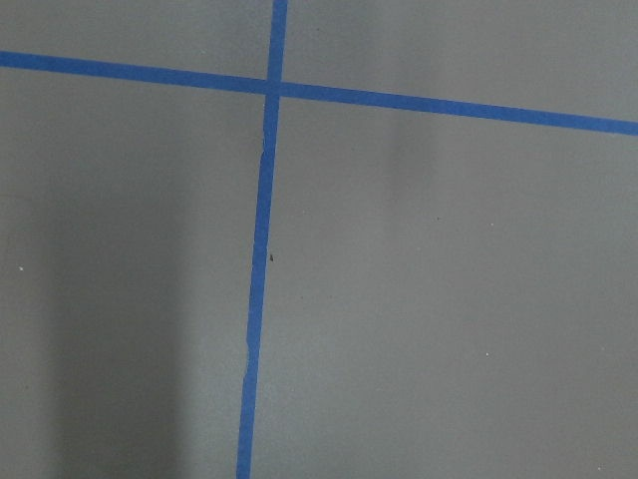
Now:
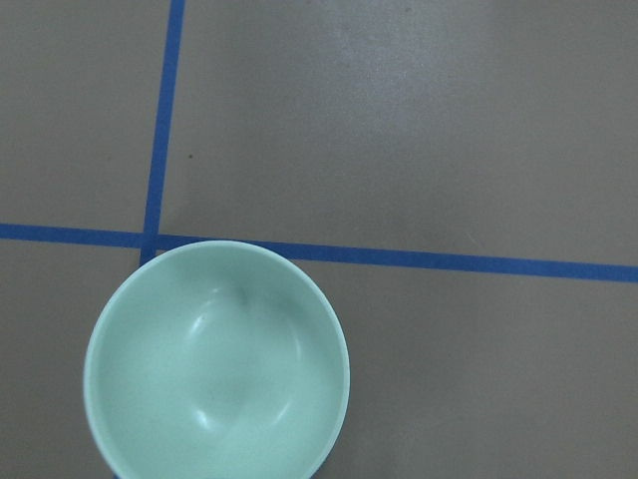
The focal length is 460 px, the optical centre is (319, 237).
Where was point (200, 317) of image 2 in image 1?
out of view
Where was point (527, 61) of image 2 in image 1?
out of view
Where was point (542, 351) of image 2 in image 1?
[47, 142]
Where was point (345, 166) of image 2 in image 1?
out of view
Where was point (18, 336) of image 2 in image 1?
out of view
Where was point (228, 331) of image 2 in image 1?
out of view
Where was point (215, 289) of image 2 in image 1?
out of view
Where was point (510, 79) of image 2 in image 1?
out of view
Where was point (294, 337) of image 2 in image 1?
out of view
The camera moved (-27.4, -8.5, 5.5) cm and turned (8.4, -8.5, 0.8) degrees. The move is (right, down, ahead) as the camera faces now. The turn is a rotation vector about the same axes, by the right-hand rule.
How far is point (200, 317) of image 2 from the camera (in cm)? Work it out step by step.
In image 1: out of view, so can't triangulate
Estimated depth ≈ 28.4 cm
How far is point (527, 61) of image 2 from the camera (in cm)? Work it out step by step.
In image 1: out of view, so can't triangulate
Estimated depth ≈ 30.1 cm
